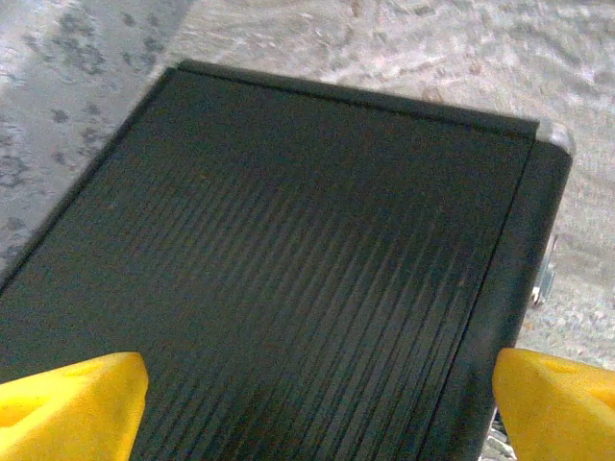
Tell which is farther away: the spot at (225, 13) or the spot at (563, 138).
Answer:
spot at (225, 13)
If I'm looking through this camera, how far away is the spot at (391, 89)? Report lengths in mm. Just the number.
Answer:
251
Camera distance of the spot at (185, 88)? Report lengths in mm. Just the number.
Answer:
197
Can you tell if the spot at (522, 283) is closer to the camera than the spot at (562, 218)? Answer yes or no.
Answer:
Yes.
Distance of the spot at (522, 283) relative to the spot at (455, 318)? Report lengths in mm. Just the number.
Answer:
25
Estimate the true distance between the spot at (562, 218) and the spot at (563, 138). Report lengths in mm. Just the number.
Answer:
75
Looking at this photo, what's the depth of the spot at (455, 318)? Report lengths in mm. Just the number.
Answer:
115
